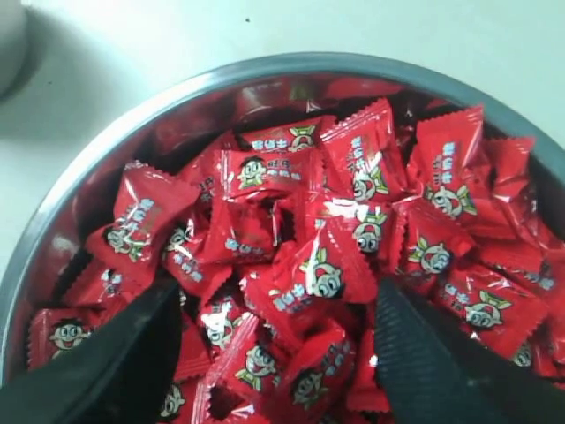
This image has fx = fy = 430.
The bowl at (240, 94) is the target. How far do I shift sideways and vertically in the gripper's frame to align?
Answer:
left 1.4 centimetres, then up 4.9 centimetres
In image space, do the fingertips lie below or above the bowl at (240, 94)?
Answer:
below
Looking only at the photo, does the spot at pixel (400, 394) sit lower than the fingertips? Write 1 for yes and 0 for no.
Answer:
1
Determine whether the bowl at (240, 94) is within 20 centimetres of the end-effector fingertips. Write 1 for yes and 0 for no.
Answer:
1
